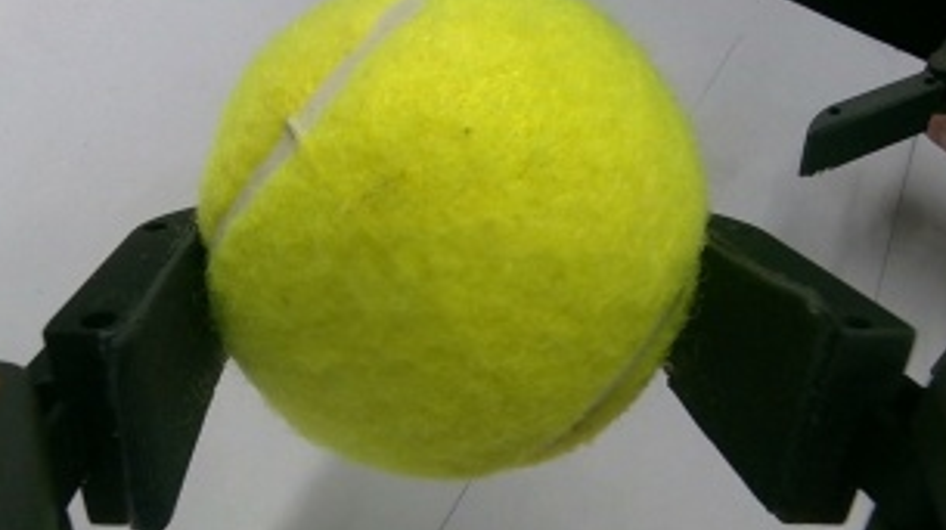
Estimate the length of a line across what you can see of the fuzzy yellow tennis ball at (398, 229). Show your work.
Actual span ≈ 6.4 cm
Edges: (205, 247), (705, 202)
Apparent span = √((705 − 205)² + (247 − 202)²) = 502 px
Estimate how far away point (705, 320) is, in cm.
9.5
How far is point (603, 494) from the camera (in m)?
0.188
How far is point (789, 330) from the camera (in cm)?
7.9
